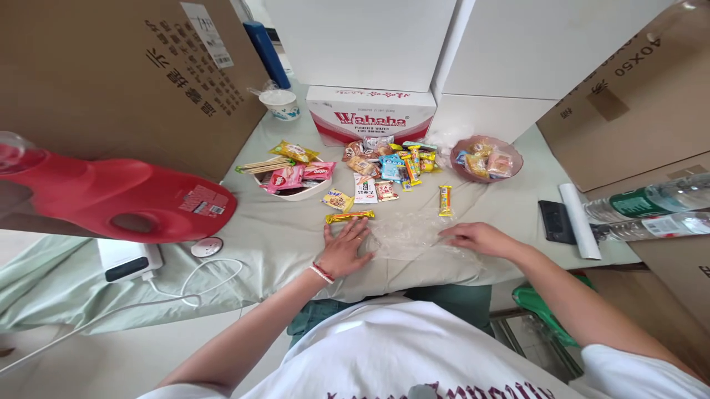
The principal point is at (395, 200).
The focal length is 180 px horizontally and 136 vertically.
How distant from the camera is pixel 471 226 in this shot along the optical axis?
351mm

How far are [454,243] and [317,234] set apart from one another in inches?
12.82

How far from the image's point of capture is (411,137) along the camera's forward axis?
567 mm

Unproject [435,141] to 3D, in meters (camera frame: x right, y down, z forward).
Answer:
(0.124, -0.242, 0.544)

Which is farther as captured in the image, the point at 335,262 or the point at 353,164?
the point at 353,164

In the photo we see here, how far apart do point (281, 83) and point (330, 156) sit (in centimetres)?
53.6

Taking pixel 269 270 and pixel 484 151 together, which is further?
pixel 484 151

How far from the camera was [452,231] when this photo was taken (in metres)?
0.369

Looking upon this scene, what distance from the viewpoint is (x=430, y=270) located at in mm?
414

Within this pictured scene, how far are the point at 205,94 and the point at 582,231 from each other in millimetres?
1058

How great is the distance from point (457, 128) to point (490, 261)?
1.693 ft

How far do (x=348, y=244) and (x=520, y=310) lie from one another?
37.96 inches

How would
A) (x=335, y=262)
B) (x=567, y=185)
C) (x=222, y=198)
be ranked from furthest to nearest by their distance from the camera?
(x=567, y=185)
(x=222, y=198)
(x=335, y=262)

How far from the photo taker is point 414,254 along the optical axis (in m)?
0.425

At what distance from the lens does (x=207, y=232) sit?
406mm

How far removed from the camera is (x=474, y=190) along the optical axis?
1.810 feet

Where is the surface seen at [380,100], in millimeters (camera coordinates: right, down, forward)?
(-40, -342, 458)

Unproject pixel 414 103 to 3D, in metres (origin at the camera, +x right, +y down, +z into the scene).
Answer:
(0.049, -0.338, 0.466)

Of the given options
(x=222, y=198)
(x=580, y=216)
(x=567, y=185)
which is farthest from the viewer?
(x=567, y=185)

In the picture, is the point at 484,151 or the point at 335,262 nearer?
the point at 335,262

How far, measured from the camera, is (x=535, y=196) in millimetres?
578

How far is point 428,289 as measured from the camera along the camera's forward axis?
44.3 cm

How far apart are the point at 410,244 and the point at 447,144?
39.4 cm
